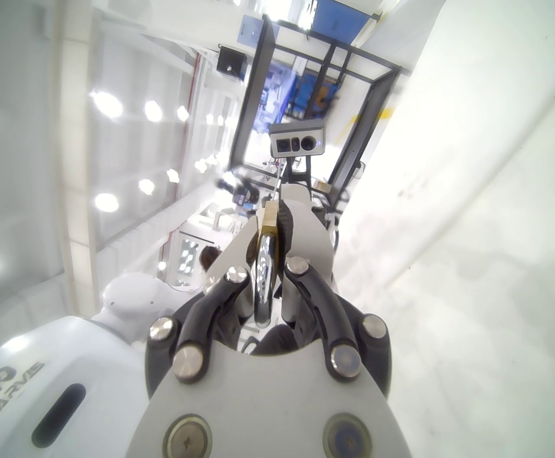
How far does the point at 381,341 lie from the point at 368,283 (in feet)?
1.020

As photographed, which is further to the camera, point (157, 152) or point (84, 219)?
point (157, 152)

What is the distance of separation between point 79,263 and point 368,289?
15.668ft

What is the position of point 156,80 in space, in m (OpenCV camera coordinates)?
(-2.276, -2.672, 3.883)

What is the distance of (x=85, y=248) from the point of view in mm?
3399

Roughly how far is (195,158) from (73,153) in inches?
109.40

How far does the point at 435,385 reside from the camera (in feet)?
0.600

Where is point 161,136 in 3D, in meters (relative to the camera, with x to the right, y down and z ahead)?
(-2.453, -1.810, 4.463)

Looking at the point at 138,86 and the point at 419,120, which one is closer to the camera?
the point at 419,120

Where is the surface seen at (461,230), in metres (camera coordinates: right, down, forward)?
(0.197, 0.012, 0.213)

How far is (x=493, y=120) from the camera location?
207mm

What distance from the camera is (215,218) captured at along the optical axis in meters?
5.811

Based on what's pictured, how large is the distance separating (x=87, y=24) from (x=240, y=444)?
4.433 m

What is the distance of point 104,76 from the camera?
2982 mm

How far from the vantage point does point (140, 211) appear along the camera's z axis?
4.621 meters

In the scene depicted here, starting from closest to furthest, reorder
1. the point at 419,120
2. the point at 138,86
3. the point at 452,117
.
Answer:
the point at 452,117
the point at 419,120
the point at 138,86

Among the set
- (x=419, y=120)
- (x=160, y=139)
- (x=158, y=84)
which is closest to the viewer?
(x=419, y=120)

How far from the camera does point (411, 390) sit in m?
0.205

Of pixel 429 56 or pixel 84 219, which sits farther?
pixel 84 219

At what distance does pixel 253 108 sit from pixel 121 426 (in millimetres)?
1244

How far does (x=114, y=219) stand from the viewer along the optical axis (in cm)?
402.1

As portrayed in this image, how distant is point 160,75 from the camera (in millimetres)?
3910

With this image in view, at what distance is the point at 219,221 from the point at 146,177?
6.812ft
